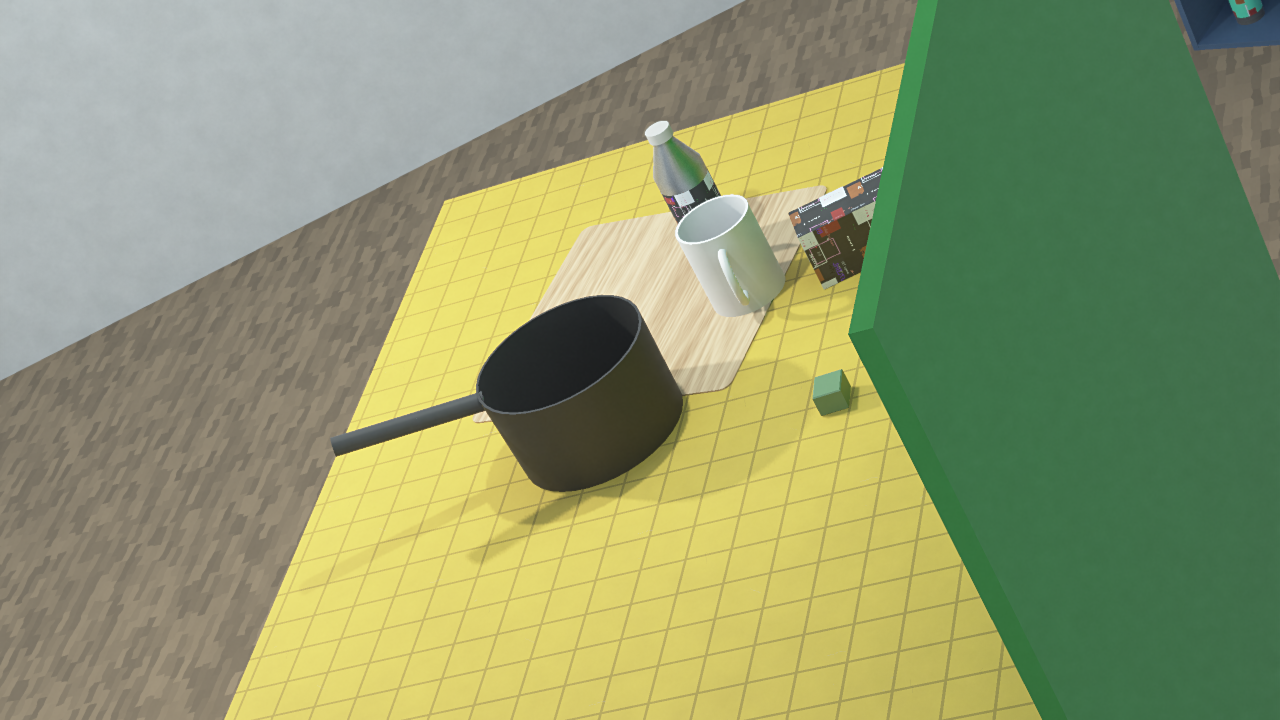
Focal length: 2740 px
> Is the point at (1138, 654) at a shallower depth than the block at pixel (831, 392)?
Yes.
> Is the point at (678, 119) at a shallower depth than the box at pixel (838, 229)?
No.
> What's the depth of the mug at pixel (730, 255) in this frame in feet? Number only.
10.0
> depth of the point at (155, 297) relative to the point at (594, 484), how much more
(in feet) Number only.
9.0
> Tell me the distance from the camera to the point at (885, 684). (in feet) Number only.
8.1
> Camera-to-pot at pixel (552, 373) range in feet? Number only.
10.1
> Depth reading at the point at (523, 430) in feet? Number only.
9.6
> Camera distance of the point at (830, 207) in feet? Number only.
10.0
